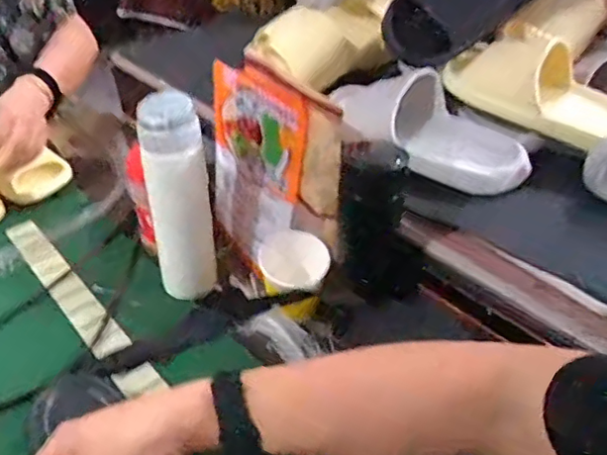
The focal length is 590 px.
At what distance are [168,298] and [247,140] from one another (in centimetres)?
20.4

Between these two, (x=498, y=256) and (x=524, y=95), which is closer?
(x=498, y=256)

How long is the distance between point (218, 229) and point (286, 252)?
0.154 metres

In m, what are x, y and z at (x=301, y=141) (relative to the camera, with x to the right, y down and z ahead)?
(-0.002, -0.085, 0.592)

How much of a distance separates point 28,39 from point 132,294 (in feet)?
1.769

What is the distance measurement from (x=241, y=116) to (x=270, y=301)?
0.691ft

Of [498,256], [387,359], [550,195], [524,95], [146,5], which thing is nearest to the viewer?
[387,359]

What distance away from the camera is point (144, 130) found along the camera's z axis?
57.8cm

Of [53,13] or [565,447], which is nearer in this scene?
[565,447]

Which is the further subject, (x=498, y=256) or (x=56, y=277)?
(x=56, y=277)

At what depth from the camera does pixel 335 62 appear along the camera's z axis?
2.978ft

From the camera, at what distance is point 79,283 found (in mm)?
710

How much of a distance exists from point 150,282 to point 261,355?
17.0 cm

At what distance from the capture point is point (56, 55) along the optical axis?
3.264 ft

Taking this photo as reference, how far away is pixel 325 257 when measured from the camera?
2.017 feet

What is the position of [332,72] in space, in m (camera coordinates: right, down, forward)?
(0.044, -0.241, 0.925)

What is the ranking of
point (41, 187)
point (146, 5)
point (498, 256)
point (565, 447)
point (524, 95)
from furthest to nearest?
point (146, 5)
point (41, 187)
point (524, 95)
point (498, 256)
point (565, 447)

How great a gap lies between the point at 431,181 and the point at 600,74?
30.0cm

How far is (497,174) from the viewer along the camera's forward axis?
24.79 inches

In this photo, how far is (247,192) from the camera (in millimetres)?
688

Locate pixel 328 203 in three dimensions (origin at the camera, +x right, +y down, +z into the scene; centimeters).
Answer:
(2.4, -2.4, 59.2)

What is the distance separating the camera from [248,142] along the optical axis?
674 millimetres

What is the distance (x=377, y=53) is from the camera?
0.835m
